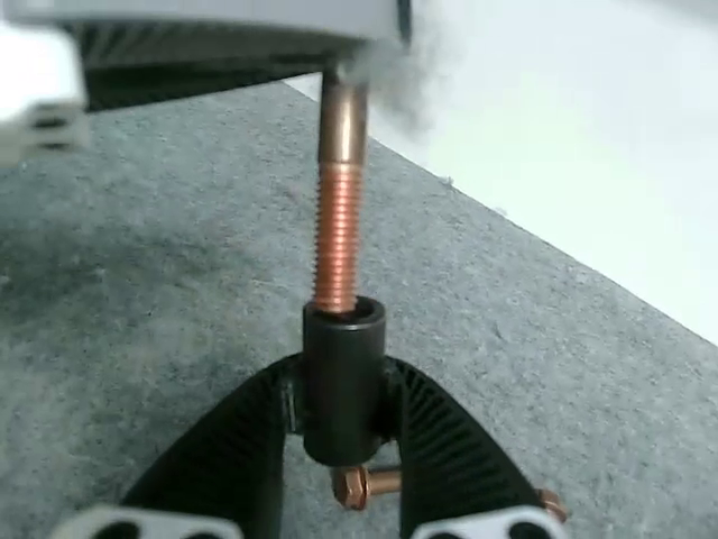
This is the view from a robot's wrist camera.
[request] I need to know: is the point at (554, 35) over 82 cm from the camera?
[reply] no
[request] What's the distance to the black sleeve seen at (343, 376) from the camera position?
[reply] 10.9 cm
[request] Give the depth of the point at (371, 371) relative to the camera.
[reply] 11.2 cm
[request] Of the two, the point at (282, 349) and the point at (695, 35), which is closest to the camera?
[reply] the point at (282, 349)
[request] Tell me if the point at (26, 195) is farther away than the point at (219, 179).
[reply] no
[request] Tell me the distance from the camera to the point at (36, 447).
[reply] 19.3 cm
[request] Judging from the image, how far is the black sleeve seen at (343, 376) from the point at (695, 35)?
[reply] 39.8 cm
